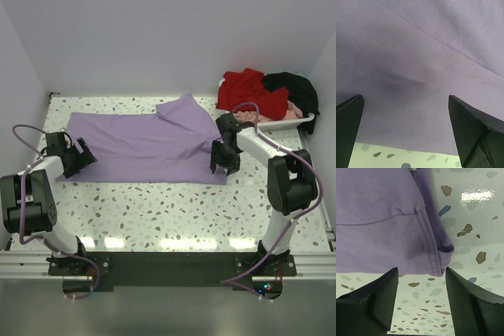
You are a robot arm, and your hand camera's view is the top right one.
Compute the distance along the gripper's forward axis from the finger tips to the cloth at (423, 34).
(A) 54 millimetres
(B) 30 millimetres
(C) 17 millimetres
Answer: A
How should I move, left or right, to get my gripper in line with the cloth at (423, 34)?
(A) right
(B) left
Answer: A
